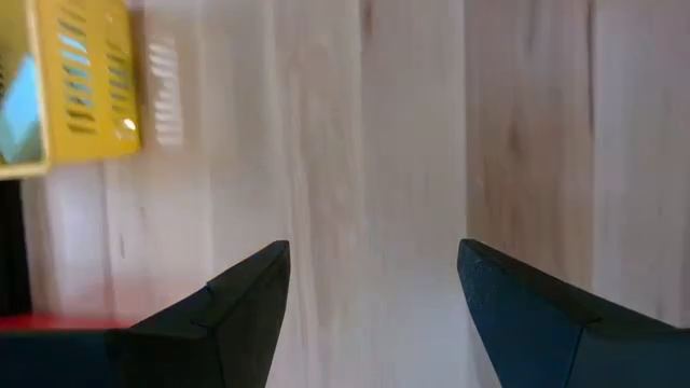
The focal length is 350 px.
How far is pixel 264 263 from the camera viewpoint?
3.43 inches

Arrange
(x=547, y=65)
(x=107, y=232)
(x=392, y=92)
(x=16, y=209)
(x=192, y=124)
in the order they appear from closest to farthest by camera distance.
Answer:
(x=547, y=65), (x=392, y=92), (x=192, y=124), (x=107, y=232), (x=16, y=209)

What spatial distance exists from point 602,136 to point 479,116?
0.04 meters

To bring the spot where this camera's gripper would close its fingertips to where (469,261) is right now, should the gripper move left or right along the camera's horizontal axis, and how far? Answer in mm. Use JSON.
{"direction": "right", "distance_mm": 25}

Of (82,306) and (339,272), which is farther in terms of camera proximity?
(82,306)

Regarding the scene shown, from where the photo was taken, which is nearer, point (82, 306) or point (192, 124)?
point (192, 124)

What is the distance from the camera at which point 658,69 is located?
11.5 centimetres

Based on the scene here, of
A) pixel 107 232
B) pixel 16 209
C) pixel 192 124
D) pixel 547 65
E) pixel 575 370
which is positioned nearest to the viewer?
pixel 575 370

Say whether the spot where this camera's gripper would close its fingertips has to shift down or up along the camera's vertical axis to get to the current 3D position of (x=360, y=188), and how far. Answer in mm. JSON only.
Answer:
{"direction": "up", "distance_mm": 23}

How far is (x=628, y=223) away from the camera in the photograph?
12.2cm

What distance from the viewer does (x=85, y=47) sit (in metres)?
0.18

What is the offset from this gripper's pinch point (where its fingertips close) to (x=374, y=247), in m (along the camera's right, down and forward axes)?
(0.002, 0.004, 0.049)

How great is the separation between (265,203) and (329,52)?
3.13 inches

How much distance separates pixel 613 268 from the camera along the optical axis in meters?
0.12

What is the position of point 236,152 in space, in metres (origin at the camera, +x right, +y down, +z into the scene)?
(-0.058, -0.024, 0.184)

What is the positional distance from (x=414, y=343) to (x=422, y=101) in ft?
0.34

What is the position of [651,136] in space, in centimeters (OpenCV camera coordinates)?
(10.3, -2.1, 11.7)

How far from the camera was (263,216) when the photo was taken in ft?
0.59

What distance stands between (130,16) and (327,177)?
0.16 meters

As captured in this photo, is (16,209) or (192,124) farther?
(16,209)

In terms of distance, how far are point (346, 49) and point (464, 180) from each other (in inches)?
3.08

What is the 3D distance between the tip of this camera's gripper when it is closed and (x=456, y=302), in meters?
0.06

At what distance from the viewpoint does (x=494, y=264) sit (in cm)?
8.6

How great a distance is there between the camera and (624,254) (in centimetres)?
12.2

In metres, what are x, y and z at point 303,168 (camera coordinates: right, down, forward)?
(-0.021, -0.014, 0.169)

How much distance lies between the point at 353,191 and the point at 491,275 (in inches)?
3.30

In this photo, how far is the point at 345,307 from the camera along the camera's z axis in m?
0.17
